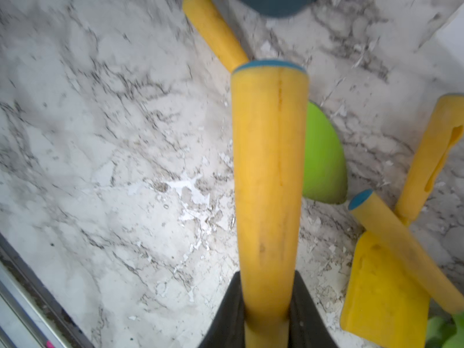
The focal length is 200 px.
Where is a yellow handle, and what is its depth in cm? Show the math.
Position in the image: (202, 13)
Edge pixels: (204, 38), (226, 23)
Size in the image = sqrt((226 - 204)^2 + (38 - 23)^2) = 27 px
Physical size ≈ 2.2 cm
Distance from the camera = focal length * physical size / size in the image = 200 * 2.2 / 27 = 16.3 cm
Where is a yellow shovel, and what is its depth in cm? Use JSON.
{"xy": [385, 314], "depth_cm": 16.6}
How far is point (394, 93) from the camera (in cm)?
18.6
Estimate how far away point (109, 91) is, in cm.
20.4
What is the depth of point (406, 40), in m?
0.187
